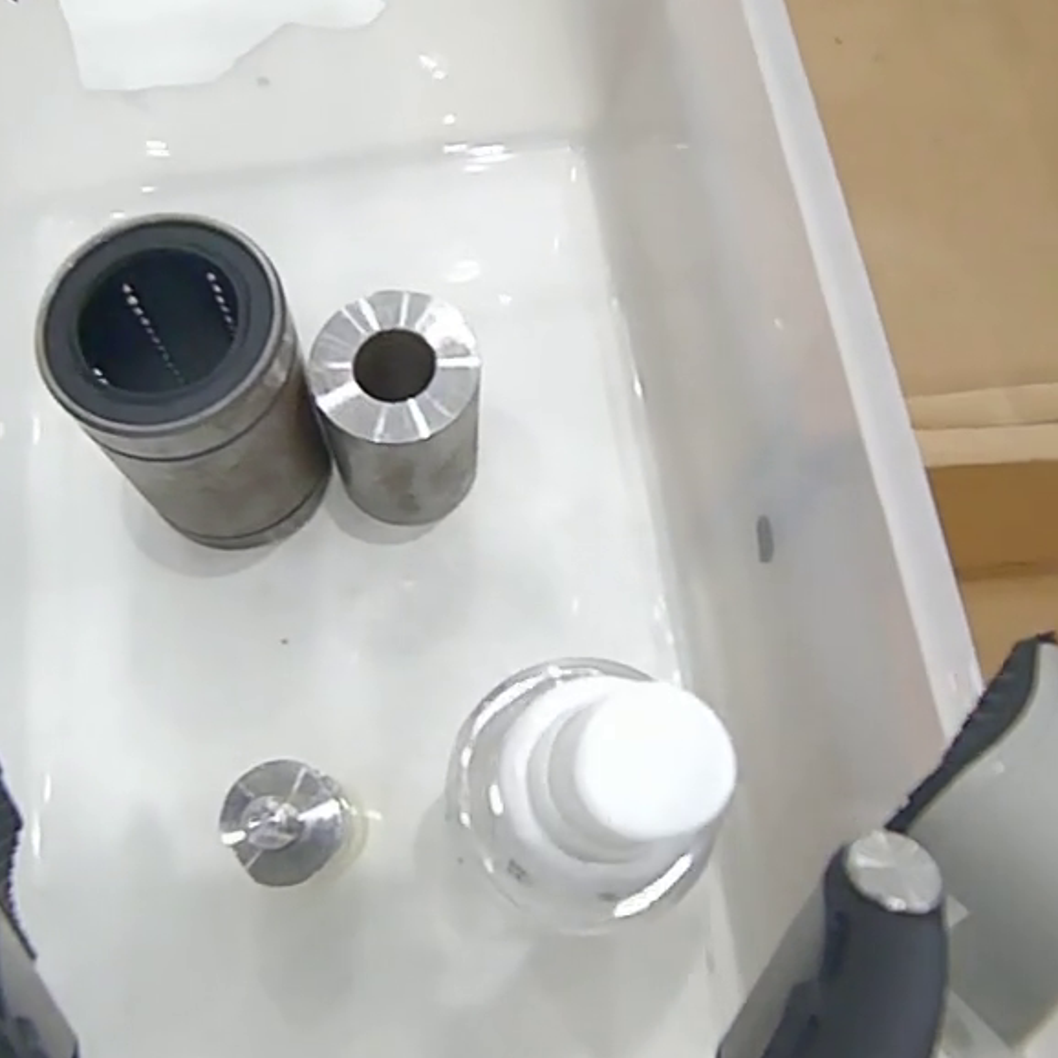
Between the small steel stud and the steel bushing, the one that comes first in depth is the small steel stud.
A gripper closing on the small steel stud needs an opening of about 2.5 centimetres.
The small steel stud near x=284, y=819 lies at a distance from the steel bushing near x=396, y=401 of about 10.0 centimetres.
